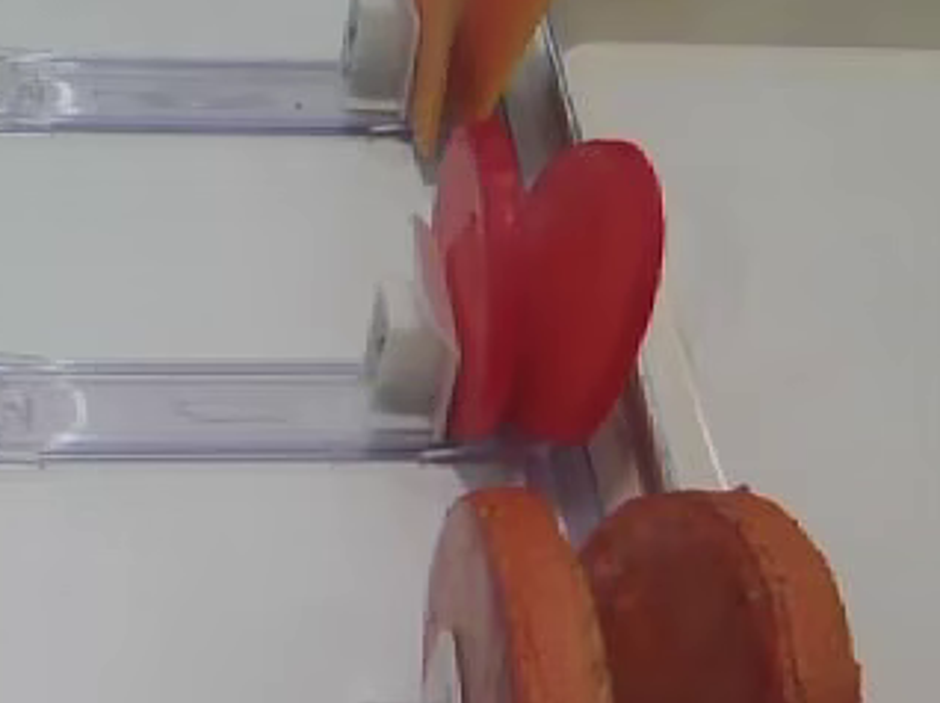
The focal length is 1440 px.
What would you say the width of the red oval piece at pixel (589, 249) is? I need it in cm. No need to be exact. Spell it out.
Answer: Three centimetres.
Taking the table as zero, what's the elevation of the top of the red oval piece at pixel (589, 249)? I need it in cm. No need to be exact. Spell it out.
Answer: Eight centimetres.
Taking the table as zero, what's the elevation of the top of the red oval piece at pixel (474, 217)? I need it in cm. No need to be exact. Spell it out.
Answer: Eight centimetres.
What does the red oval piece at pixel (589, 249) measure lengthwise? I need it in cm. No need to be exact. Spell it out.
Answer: Seven centimetres.
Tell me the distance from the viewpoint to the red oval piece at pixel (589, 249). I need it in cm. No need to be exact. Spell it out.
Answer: Thirty-five centimetres.
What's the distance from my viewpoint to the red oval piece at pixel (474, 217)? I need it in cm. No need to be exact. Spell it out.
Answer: Thirty-six centimetres.
